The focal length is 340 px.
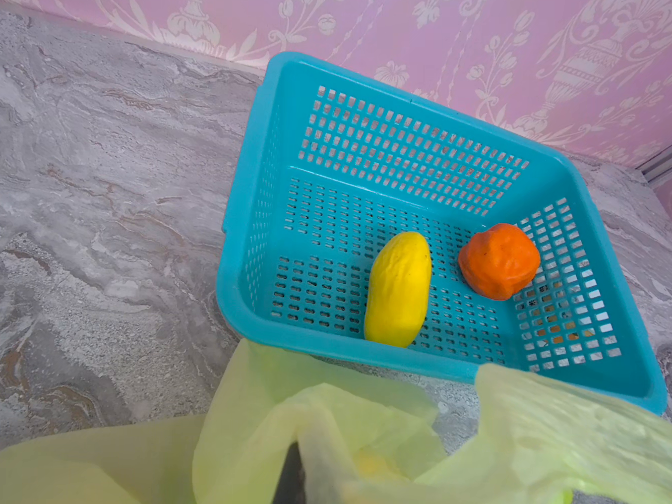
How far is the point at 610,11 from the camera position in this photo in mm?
483

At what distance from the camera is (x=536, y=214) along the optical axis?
42.3 cm

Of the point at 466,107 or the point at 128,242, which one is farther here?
the point at 466,107

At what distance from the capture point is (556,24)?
1.600ft

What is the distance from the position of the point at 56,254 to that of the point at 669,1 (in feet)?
2.46

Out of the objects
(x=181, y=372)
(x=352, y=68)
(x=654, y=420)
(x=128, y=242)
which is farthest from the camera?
(x=352, y=68)

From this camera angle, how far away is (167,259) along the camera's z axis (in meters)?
0.29

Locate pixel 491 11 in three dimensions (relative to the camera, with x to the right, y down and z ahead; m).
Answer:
(0.196, -0.287, 0.464)

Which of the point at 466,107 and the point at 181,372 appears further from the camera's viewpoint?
the point at 466,107

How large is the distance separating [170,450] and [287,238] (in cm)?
19.9

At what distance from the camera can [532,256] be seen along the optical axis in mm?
356

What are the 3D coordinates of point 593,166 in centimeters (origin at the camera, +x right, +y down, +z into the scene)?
(46.3, -14.4, 66.2)

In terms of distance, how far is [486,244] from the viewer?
1.200 feet

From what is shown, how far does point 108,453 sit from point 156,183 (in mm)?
222

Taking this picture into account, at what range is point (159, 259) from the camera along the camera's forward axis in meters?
0.29

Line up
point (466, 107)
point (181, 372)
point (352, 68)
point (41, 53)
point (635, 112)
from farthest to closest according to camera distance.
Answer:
point (635, 112) → point (466, 107) → point (352, 68) → point (41, 53) → point (181, 372)

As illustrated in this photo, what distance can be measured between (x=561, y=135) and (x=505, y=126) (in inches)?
4.55

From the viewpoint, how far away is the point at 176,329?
0.879 ft

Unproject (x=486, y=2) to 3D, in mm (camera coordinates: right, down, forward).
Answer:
(186, -292, 454)

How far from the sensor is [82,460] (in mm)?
204

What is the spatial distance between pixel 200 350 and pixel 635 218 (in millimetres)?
723

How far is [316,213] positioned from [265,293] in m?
0.11

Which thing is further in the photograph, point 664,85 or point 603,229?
point 664,85
